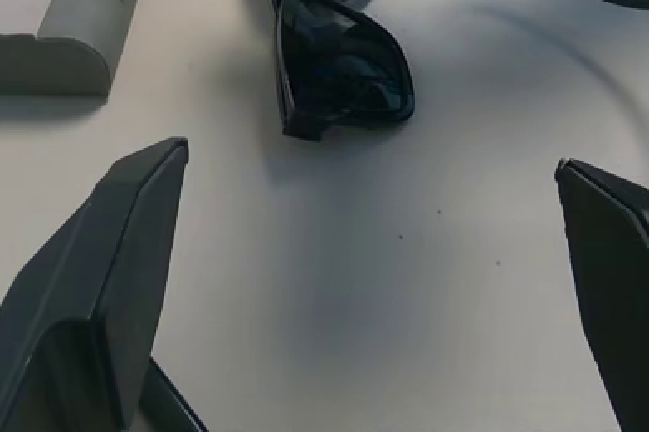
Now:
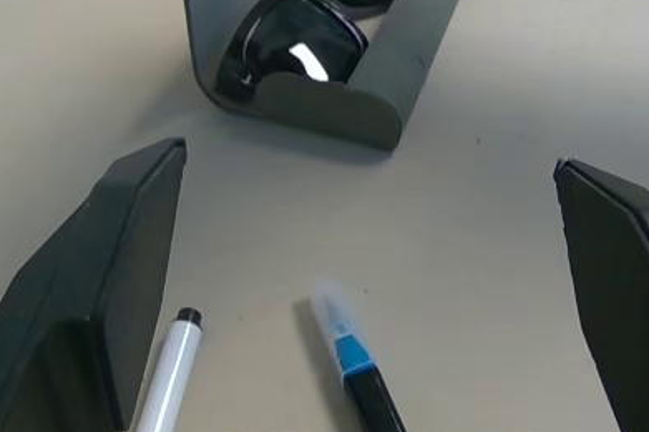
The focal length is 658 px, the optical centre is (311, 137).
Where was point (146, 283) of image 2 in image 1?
on the gripper
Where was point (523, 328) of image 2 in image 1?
[263, 233]
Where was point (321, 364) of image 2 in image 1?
hidden
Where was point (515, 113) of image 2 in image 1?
[226, 35]
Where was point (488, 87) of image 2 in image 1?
[196, 15]
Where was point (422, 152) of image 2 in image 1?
[138, 90]
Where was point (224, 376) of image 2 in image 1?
out of view
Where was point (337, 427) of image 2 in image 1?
hidden
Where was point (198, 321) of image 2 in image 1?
out of view
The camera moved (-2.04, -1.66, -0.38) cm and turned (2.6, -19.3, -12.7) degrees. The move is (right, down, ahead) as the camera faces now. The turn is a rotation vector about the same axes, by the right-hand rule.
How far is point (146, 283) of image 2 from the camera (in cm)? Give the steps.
Same point in image 1: it moves with the camera, so can't triangulate
Depth by eye ≈ 10.3 cm
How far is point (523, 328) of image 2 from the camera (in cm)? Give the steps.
Same point in image 1: (263, 233)
Lens distortion: small
Without the rotation = (263, 233) rotated by (-2.6, 19.3, 12.7) degrees = (463, 279)
Parallax in x = 463 − 523 = -60 px
Pixels from centre = 463 − 311 = 152 px
Depth = (focal length × move right − pixels from centre × move ahead) ÷ parallax = (658 × (-2.04) − 152 × (-0.38)) ÷ (-60) = (-1342.32 − (-57.76)) ÷ (-60) = -1284.56 ÷ (-60) = 21.4 cm
